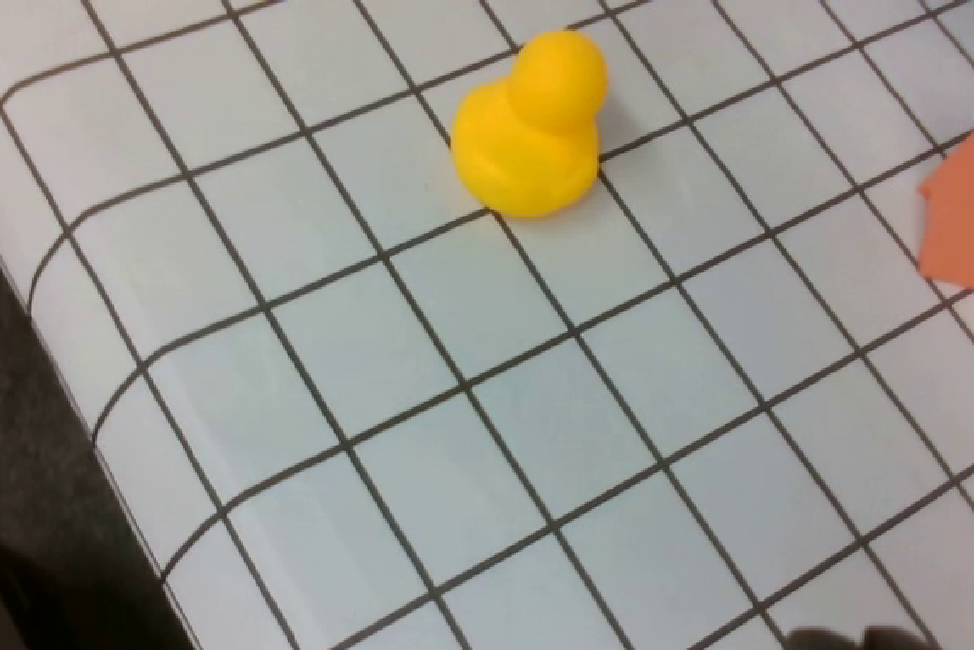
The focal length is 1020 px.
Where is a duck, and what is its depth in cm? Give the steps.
Pixel: (531, 128)
Edge pixels: (518, 216), (537, 38)
Size in the image = sqrt((537 - 518)^2 + (216 - 38)^2) = 179 px
Real size ≈ 5.0 cm
Depth = focal length * real size / size in the image = 1020 * 5.0 / 179 = 28.5 cm
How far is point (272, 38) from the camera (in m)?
0.337
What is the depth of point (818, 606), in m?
0.282
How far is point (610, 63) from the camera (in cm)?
35.1
